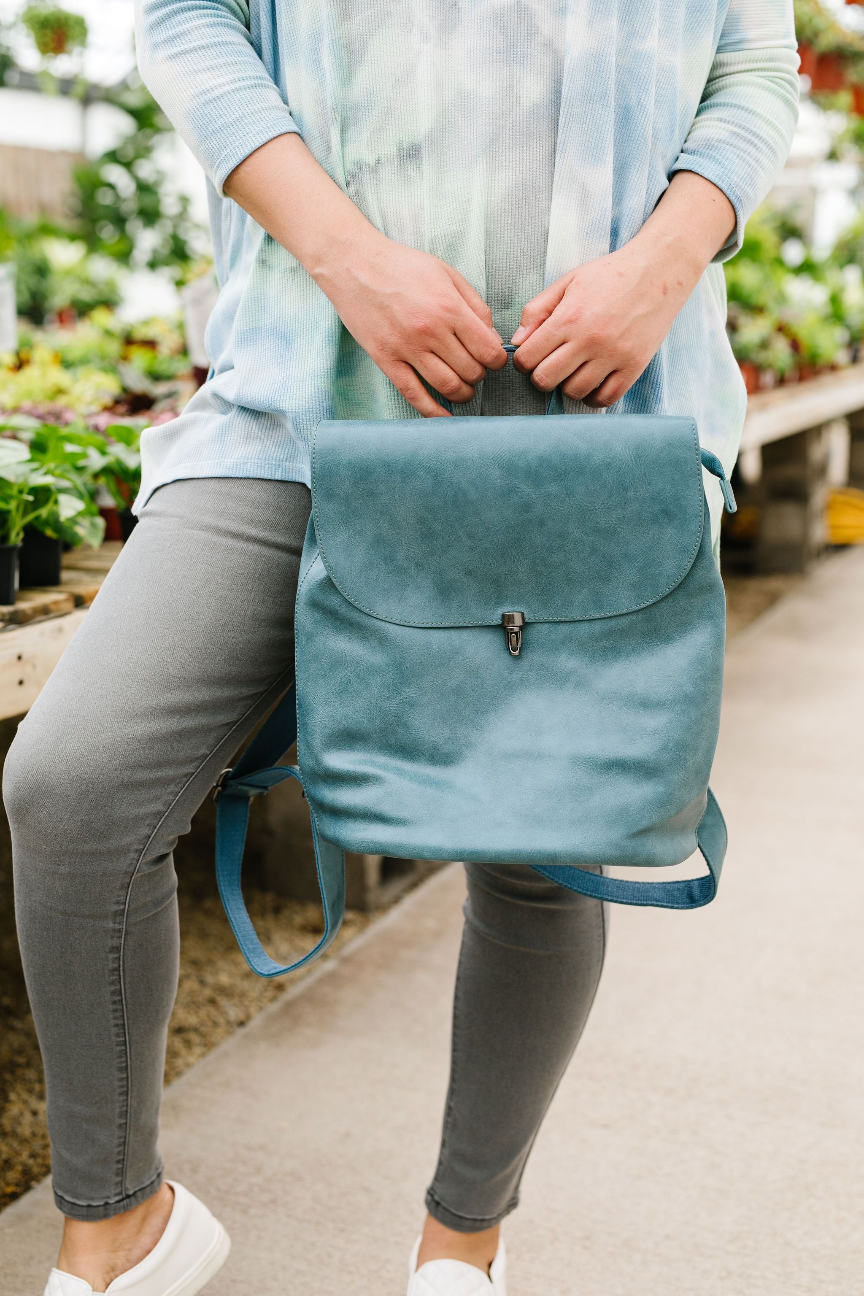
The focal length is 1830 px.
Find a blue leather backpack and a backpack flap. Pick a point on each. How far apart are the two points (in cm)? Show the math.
Blue leather backpack: at (500, 657), depth ≈ 121.7 cm
Backpack flap: at (507, 516), depth ≈ 121.6 cm
Difference across the image ≈ 9.4 cm
Depth difference = 121.7 − 121.6 = 0.1 cm
Total distance = √(difference across the image² + depth difference²) = √(9.4² + 0.1²) = 9.4 cm
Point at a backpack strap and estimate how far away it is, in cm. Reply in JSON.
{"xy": [235, 840], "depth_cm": 135.4}
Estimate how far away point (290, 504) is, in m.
1.29
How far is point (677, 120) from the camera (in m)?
1.31
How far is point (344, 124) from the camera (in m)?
1.27
